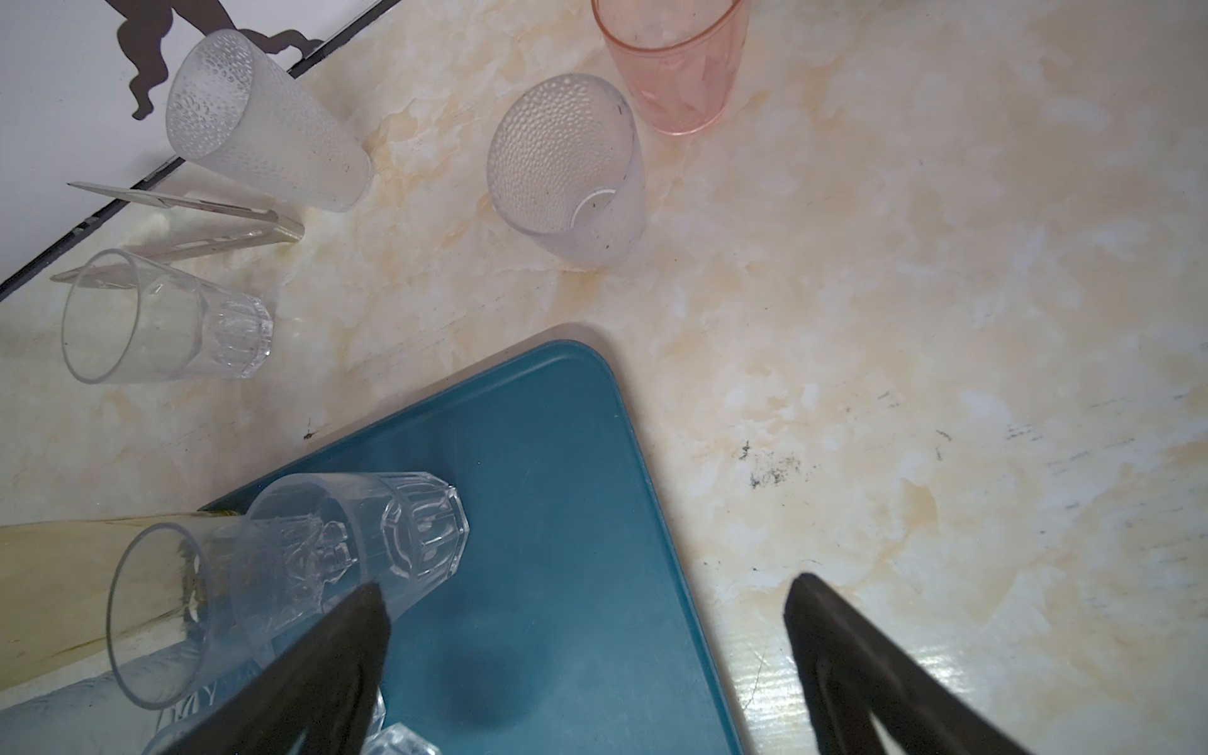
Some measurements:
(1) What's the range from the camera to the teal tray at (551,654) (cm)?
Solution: The camera is 24.7 centimetres from the teal tray at (551,654).
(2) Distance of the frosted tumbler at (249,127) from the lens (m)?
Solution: About 0.242 metres.
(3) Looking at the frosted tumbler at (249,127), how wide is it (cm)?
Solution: roughly 6.8 centimetres
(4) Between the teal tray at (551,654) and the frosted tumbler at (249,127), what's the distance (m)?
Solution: Straight line: 0.332 metres.
